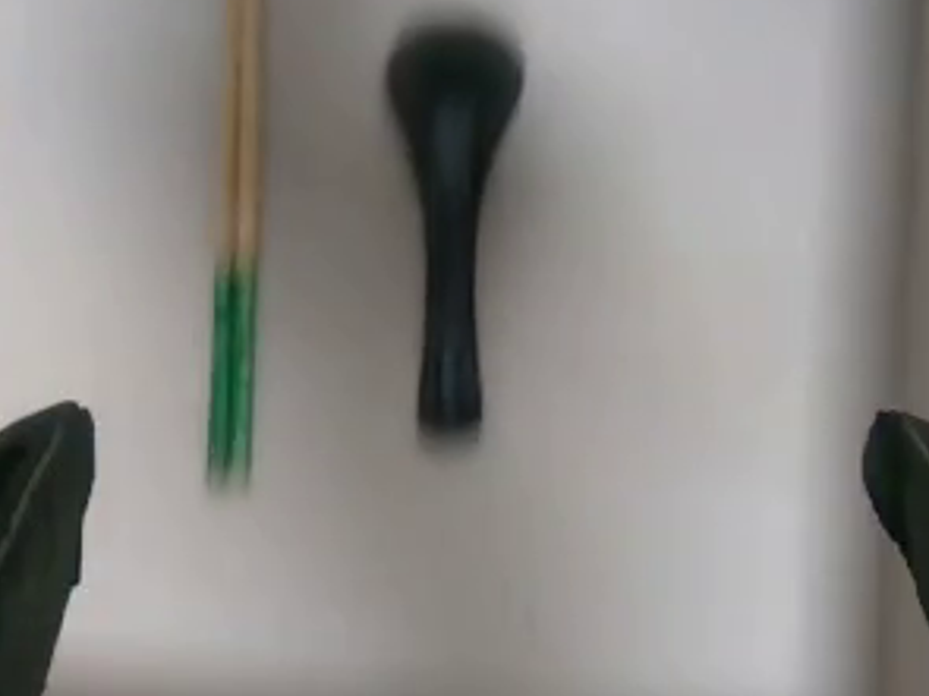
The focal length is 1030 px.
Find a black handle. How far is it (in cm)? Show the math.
Position in the image: (455, 67)
Opposite edges: (455, 26), (455, 433)
Span in the image = 433 - 26 = 407 px
True span ~ 13.7 cm
Distance = focal length * true span / span in the image = 1030 * 13.7 / 407 = 34.7 cm
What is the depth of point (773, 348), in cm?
34.1
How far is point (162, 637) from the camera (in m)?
0.36
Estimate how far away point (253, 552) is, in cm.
36.3
